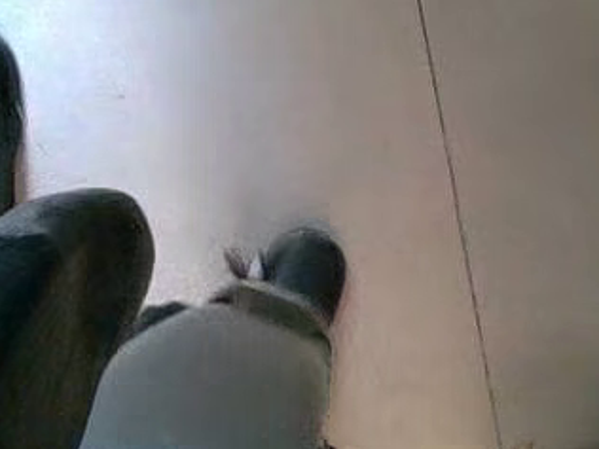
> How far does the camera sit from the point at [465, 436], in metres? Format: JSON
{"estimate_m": 0.646}
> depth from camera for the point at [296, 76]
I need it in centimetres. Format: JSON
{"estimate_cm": 60.1}
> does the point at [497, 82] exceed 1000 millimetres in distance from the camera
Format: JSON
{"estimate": false}
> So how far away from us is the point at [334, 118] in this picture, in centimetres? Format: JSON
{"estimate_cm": 60.5}
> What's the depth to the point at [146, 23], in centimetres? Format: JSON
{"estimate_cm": 60.2}
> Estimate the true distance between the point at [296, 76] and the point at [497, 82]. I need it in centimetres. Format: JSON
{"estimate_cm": 15.8}
